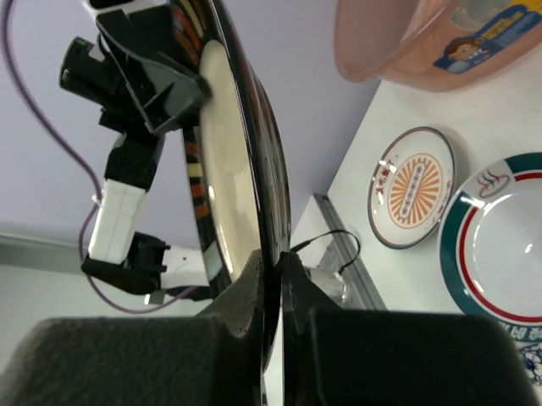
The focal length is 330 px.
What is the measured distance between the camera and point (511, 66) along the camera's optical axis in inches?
16.35

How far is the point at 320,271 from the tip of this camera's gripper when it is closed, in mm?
546

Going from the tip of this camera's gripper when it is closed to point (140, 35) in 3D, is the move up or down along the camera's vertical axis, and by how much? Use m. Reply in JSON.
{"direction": "up", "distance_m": 0.154}

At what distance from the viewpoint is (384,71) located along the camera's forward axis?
1.406 feet

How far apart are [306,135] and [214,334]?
31.31 inches

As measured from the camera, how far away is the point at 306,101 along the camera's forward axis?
755 millimetres

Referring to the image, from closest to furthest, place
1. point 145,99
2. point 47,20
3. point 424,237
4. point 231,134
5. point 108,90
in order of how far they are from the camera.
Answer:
1. point 231,134
2. point 145,99
3. point 108,90
4. point 424,237
5. point 47,20

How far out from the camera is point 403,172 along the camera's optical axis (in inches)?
22.45

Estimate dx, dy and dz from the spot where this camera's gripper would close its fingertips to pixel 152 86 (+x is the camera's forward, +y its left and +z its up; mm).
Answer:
(119, 97, 119)

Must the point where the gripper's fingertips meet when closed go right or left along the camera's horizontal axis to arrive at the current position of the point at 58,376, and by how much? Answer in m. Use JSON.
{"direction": "left", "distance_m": 0.018}

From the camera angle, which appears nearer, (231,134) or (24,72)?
(231,134)

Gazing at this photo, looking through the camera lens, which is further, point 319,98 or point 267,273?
point 319,98

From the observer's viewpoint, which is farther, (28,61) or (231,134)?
(28,61)

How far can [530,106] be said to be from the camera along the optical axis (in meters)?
0.383

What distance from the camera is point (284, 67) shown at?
0.710 meters

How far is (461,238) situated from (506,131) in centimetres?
14.3

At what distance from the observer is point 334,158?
2.783 ft

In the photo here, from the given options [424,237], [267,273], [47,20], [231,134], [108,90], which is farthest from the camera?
[47,20]

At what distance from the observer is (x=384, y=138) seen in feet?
2.146

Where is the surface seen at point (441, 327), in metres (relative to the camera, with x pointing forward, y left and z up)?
(0.033, -0.017, -0.012)

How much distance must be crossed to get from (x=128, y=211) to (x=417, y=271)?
0.430 metres

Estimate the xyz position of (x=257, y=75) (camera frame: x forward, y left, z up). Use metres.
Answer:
(0.713, 0.037, 0.278)

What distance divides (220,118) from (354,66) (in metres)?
0.373

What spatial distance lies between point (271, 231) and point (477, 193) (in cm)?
38.4

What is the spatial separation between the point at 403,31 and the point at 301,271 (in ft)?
2.197

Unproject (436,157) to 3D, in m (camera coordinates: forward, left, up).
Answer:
(0.504, -0.246, 0.072)

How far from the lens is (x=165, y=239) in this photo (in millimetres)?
929
